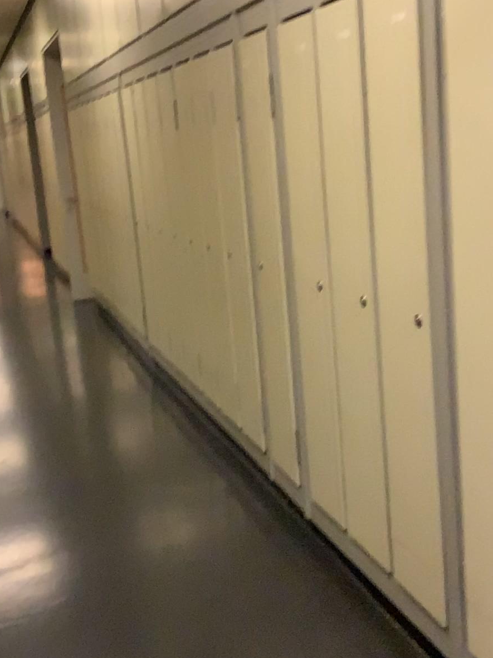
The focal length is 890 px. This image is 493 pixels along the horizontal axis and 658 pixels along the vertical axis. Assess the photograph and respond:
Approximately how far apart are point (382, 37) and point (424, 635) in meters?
1.57

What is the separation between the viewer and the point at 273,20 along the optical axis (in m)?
2.85

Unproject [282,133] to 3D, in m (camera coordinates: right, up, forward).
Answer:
(0.12, 0.64, 2.89)

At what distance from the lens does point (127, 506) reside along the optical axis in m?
3.53

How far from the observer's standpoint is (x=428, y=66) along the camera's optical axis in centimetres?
191

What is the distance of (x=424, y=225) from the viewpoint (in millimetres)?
2032

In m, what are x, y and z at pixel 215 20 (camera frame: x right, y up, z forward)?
(-0.12, 1.21, 3.45)

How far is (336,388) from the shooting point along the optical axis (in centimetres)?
275

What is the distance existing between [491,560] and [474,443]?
0.26 metres

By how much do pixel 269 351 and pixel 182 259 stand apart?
1.32 meters

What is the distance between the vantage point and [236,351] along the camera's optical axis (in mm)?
3765

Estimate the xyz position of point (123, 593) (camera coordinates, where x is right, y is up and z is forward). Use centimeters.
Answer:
(-39, -84, 285)

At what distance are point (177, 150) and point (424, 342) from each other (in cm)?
251

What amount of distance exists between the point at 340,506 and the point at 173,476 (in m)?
1.10

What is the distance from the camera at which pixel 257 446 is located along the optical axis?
12.1ft

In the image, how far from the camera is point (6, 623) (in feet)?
8.95

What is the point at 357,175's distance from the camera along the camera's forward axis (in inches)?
93.3
